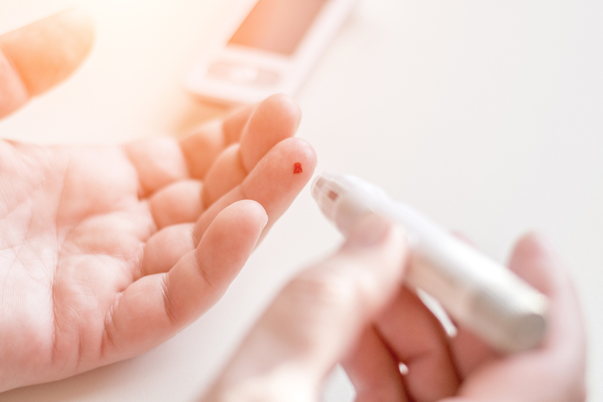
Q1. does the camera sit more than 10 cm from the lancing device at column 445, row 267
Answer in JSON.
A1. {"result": true}

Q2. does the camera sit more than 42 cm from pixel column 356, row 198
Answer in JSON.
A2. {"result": false}

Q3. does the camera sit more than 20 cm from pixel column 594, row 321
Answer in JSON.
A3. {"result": true}

